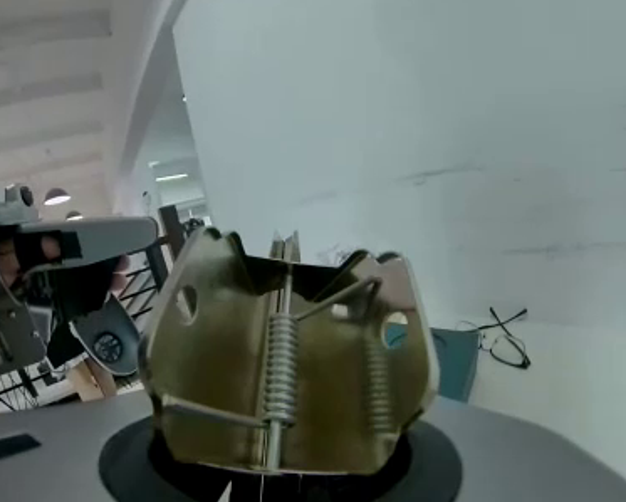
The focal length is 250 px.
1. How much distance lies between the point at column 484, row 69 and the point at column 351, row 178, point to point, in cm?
Estimated: 35.5 cm.
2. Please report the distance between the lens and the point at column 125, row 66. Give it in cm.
It's about 170.1 cm away.
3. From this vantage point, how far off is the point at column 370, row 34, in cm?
I'd say 44.0 cm.
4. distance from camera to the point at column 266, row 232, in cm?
I'd say 92.6 cm.
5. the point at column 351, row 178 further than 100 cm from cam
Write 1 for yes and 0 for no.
0
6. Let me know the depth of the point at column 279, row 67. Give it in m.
I'd estimate 0.637 m.
